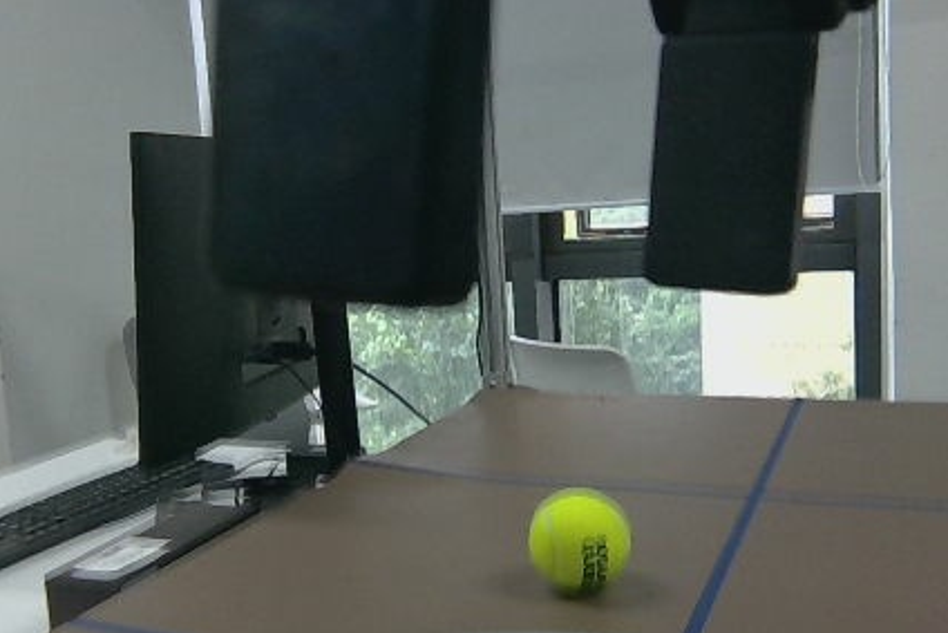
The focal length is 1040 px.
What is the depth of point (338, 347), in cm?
119.4
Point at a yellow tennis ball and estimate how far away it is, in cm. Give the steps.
Position in the image: (577, 540)
Endpoints: (579, 488), (579, 596)
Size in pixels = 596 - 488 = 108 px
Actual size ≈ 7.2 cm
Distance from the camera = focal length × actual size / size in pixels = 1040 × 7.2 / 108 = 69.3 cm
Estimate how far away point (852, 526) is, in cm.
81.1
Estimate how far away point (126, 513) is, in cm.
127.4
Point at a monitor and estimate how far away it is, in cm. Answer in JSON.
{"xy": [215, 367], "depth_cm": 107.2}
